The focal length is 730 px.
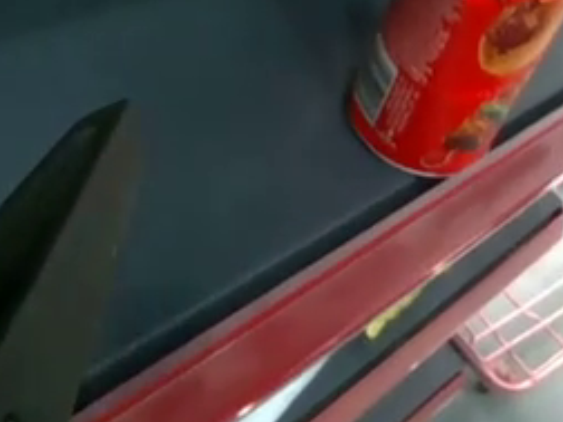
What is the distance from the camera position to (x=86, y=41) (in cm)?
30.1

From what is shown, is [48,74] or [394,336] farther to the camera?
[394,336]

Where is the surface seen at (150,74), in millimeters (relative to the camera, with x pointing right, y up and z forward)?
(-51, 55, 298)

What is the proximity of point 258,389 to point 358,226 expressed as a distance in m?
0.07

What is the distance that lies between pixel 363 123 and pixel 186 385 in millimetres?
126

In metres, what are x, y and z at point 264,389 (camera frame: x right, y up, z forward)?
(-0.005, -0.065, 0.275)

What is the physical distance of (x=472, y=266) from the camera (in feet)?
2.67

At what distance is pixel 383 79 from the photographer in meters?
0.28

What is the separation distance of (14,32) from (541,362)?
118.2 cm

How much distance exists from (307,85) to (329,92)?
0.40 inches

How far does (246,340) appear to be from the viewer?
0.25 meters

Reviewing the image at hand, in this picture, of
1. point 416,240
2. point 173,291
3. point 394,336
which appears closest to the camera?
point 173,291

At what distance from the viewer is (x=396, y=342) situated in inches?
28.85

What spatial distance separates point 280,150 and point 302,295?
62 mm

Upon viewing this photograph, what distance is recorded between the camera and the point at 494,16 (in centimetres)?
23.9

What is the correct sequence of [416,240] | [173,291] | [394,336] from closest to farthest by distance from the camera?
[173,291]
[416,240]
[394,336]

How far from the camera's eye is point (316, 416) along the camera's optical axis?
67.2cm

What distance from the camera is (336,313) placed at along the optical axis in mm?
280

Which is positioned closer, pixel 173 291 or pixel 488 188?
pixel 173 291

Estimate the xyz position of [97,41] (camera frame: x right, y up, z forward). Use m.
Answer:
(-0.073, 0.069, 0.302)

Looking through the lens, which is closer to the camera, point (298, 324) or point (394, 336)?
point (298, 324)

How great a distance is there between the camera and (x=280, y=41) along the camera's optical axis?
325mm

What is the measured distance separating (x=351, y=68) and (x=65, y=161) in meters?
0.23
